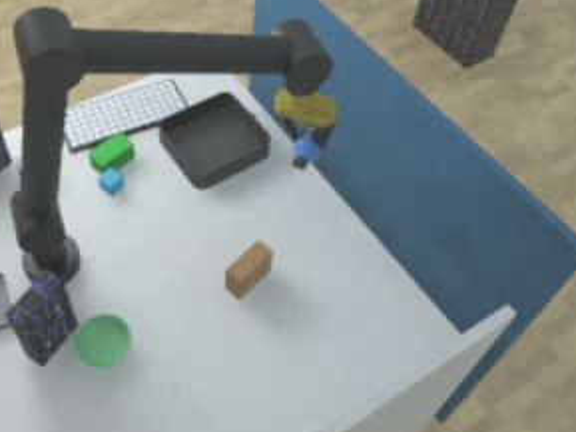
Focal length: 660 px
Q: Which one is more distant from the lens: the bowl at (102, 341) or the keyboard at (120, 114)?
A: The keyboard.
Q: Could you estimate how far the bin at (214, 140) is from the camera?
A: Approx. 1.51 metres.
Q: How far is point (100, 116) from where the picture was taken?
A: Approx. 1.49 metres.
